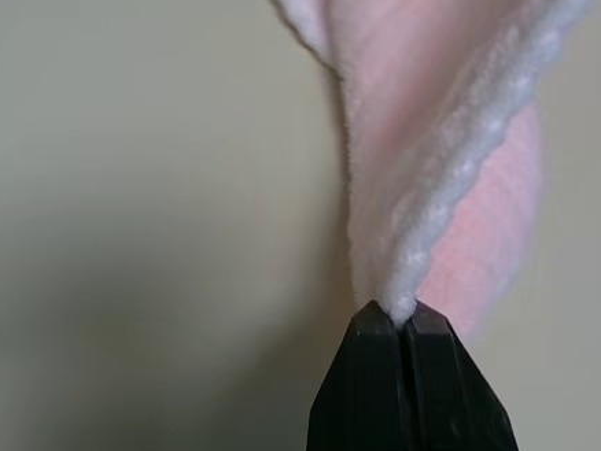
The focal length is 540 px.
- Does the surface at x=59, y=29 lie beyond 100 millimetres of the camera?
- Yes
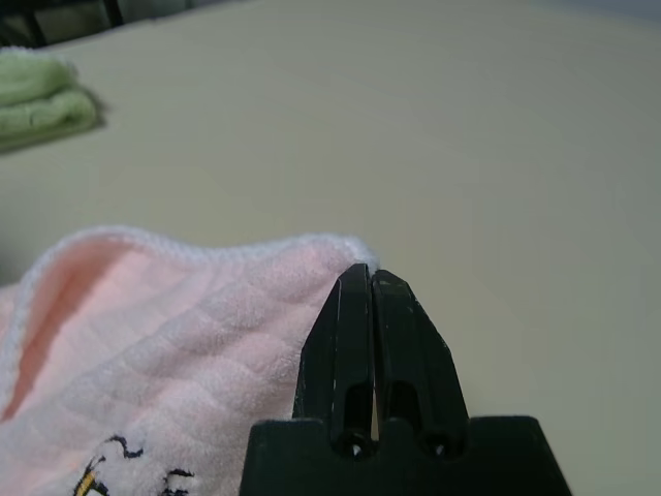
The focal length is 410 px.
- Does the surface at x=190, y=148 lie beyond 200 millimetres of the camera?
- Yes
